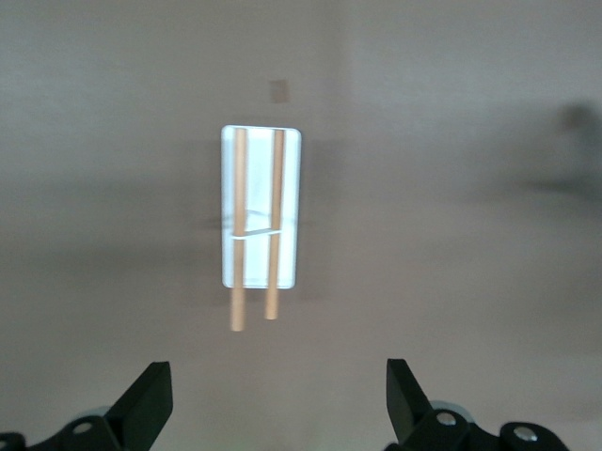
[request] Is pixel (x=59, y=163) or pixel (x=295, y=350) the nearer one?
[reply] pixel (x=59, y=163)
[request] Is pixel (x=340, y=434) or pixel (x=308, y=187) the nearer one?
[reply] pixel (x=308, y=187)
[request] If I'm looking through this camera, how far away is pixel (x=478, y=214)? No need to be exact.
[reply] 57 centimeters
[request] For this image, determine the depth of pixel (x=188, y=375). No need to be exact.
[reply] 60 centimeters
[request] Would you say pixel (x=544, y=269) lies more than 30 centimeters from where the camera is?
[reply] yes
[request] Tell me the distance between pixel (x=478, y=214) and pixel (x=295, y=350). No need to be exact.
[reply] 36 centimeters
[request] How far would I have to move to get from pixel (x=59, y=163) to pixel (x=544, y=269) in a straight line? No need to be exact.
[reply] 76 centimeters
